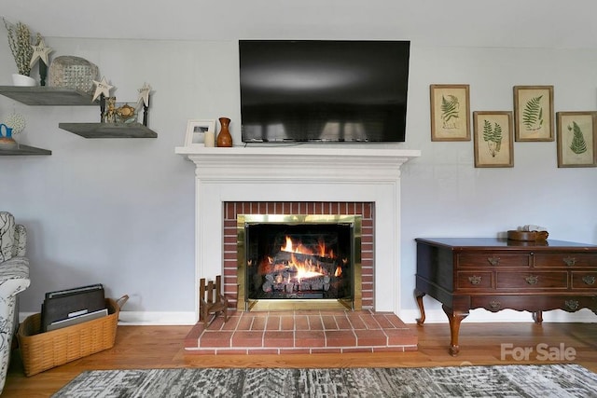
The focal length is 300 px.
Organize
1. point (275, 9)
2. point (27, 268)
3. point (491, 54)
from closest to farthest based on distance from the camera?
point (27, 268) → point (275, 9) → point (491, 54)

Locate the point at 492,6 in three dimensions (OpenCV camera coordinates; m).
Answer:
(1.28, -1.27, 2.01)

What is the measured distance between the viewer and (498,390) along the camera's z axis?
154 centimetres

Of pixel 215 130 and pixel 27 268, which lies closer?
pixel 27 268

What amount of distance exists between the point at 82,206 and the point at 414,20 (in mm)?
2795

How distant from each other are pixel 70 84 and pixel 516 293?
3.34 meters

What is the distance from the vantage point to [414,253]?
7.93 ft

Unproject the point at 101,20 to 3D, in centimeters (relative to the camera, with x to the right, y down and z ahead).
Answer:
(-139, -125, 214)

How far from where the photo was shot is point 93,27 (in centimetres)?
221

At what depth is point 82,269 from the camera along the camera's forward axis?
7.66ft

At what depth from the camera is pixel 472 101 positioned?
2.42 metres

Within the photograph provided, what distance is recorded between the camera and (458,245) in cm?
188

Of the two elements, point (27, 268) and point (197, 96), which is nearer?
point (27, 268)

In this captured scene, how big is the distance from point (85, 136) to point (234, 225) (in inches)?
51.3

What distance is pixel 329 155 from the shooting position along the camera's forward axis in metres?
2.16

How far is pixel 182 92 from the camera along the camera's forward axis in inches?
92.8

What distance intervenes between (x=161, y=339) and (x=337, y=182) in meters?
1.66

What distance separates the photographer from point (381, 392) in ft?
4.91

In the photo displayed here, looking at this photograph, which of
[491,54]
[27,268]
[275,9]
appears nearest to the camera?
[27,268]

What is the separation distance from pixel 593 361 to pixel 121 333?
3.08 metres

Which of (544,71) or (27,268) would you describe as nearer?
(27,268)

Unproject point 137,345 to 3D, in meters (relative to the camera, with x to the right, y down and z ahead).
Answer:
(-1.06, 0.97, 2.01)

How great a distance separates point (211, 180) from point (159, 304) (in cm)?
105
